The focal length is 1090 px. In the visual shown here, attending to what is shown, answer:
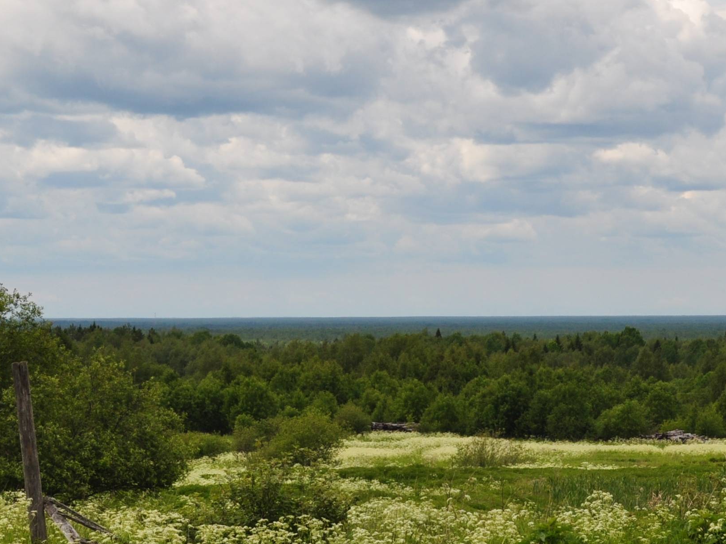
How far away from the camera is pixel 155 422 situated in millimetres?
41827

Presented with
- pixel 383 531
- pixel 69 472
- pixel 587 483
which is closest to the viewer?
pixel 383 531

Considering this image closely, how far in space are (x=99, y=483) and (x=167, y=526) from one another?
27.6 meters

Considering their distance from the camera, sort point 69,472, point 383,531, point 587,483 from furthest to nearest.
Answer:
point 587,483 > point 69,472 > point 383,531

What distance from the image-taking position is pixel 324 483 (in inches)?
775

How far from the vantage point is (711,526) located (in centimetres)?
1210

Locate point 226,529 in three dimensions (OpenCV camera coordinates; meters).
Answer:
(-1.75, 3.41, 14.89)

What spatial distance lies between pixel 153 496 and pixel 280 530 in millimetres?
23534

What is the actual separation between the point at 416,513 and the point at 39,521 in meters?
4.90

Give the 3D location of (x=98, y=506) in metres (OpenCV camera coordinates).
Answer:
(-7.59, 6.86, 33.48)

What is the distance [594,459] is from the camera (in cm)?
7737

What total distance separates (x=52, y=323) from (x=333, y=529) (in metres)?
30.9

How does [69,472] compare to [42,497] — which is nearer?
[42,497]

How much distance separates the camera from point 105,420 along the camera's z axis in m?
41.0

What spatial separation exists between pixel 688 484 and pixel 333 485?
254 inches

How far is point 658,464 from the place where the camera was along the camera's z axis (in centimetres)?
7098

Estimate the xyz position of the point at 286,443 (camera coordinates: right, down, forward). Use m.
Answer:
(-5.21, 12.37, 80.44)

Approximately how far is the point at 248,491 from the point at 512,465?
58.8 meters

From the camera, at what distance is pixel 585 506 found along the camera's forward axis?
15.0 meters

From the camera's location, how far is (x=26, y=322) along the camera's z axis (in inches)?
1552

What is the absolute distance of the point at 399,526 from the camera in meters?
13.9

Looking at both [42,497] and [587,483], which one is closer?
[42,497]
